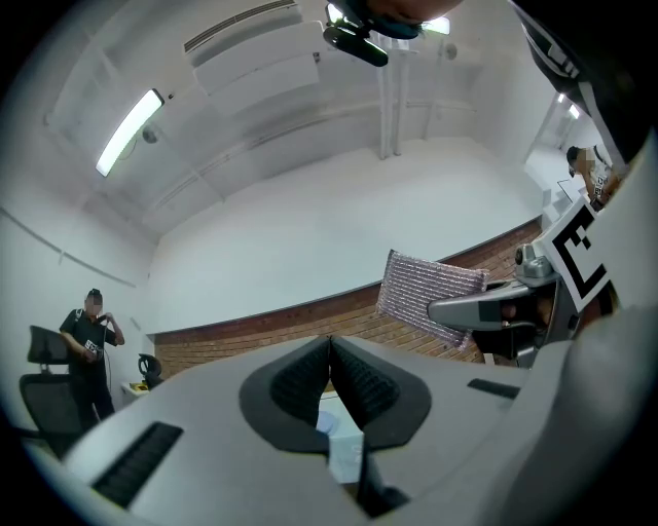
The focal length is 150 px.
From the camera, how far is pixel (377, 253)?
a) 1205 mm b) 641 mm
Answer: a)
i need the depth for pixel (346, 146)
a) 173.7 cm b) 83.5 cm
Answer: a)
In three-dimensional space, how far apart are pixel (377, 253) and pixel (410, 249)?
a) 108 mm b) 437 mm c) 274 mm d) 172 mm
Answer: c)
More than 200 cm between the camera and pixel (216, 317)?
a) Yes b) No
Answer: b)
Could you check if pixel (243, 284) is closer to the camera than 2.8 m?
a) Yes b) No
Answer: a)
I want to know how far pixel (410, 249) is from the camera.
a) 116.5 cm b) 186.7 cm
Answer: a)
